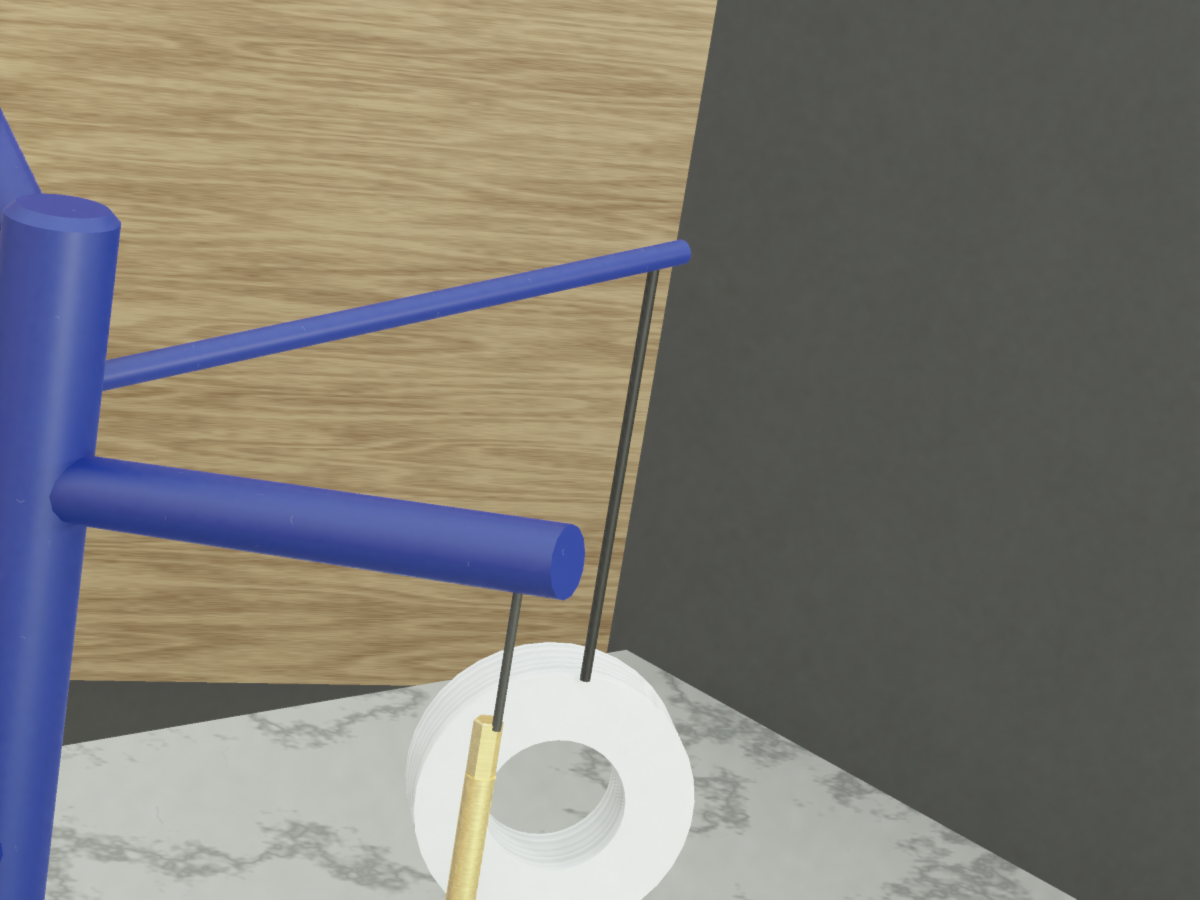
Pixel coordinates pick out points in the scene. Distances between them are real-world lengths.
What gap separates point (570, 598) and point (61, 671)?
8.026 feet

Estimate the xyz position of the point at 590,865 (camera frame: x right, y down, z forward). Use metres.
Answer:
(-0.002, 0.094, 0.674)

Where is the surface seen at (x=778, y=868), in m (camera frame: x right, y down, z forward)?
(0.068, 0.160, 1.137)

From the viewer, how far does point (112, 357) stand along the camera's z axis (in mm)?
2739

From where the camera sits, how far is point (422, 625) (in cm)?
293.4

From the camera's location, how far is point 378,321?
22.62 inches

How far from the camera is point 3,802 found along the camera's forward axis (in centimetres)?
53.7

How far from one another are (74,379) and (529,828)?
0.643 metres

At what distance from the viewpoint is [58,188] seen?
267.1 cm

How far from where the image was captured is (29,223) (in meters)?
0.507

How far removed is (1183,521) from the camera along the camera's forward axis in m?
1.101

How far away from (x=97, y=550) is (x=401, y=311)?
2263 millimetres

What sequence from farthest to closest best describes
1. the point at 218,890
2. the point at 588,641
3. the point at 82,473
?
the point at 218,890 → the point at 588,641 → the point at 82,473

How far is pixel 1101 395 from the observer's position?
1124mm

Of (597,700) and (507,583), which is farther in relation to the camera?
(597,700)

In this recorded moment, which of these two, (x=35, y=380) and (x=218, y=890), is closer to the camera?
(x=35, y=380)

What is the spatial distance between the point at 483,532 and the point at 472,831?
0.053 metres

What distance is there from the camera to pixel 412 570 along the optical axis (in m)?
0.492

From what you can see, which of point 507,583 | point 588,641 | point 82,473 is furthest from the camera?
point 588,641

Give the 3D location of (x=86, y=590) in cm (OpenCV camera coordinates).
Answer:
(-48.3, 13.2, 280.6)

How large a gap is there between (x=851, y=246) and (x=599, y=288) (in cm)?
166.9

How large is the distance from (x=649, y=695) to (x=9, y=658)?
0.604 ft
